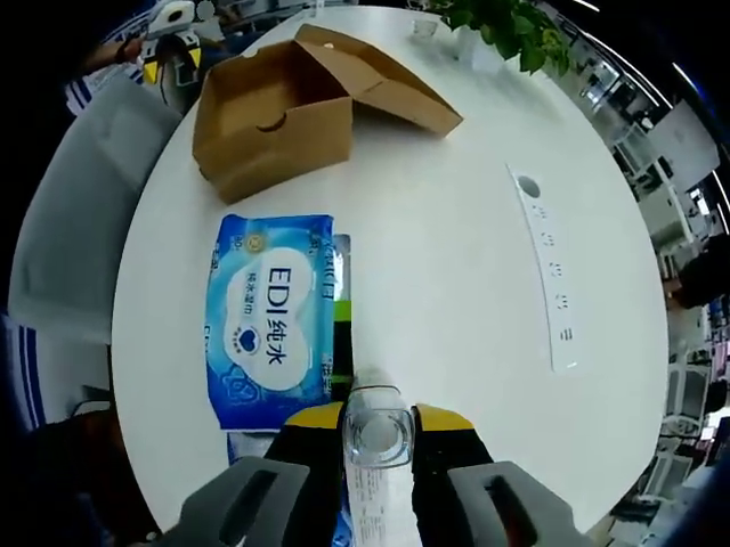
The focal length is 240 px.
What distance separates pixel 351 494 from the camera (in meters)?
0.122

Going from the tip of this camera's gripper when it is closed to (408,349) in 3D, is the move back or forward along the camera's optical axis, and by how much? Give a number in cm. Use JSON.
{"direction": "forward", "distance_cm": 8.1}

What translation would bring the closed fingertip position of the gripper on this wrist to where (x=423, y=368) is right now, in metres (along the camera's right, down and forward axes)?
(0.031, 0.013, 0.078)

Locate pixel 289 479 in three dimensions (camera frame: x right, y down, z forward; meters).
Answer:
(-0.023, 0.050, 0.047)

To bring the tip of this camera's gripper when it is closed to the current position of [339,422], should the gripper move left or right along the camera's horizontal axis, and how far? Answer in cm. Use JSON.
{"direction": "left", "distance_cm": 2.6}

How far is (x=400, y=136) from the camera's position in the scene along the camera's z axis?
269mm

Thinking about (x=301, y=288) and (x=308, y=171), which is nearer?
(x=301, y=288)

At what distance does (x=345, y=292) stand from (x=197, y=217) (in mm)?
202

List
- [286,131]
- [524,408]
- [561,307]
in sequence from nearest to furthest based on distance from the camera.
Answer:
[286,131] < [524,408] < [561,307]

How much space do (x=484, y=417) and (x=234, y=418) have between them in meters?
0.226

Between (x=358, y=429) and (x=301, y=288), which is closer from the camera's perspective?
(x=358, y=429)

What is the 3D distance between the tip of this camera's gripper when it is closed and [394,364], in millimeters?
78

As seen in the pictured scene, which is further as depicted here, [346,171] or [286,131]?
[346,171]

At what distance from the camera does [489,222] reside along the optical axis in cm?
25.0

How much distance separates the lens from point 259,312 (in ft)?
0.552

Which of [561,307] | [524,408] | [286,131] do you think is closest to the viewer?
[286,131]

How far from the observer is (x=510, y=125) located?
31.5 centimetres

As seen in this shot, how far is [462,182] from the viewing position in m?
0.260

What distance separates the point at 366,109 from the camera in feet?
0.912

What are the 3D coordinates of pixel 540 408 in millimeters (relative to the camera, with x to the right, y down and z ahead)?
(187, 133, 206)

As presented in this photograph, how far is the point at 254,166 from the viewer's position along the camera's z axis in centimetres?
19.3

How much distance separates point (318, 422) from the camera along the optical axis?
0.274ft

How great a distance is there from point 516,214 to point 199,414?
16.81 inches

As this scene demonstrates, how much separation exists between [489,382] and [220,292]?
0.260 metres

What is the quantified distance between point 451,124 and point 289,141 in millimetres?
199

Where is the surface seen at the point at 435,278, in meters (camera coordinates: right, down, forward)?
(0.056, -0.013, 0.227)

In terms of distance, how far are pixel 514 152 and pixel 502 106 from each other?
0.539 ft
